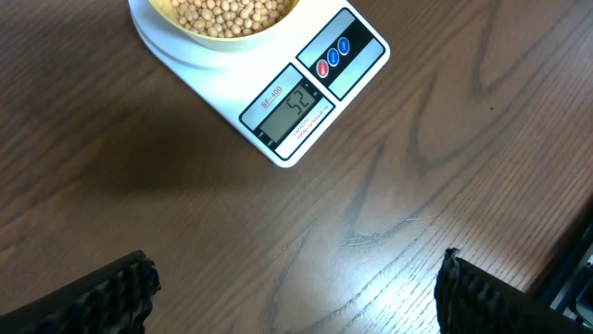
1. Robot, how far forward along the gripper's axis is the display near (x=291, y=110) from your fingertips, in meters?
0.186 m
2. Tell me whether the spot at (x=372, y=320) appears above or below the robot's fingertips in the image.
below
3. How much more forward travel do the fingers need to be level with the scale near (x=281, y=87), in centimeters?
19.3 cm
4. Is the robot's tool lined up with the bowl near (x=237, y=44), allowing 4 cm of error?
no
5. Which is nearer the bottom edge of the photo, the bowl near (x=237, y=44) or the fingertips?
the fingertips
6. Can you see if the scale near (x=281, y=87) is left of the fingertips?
yes
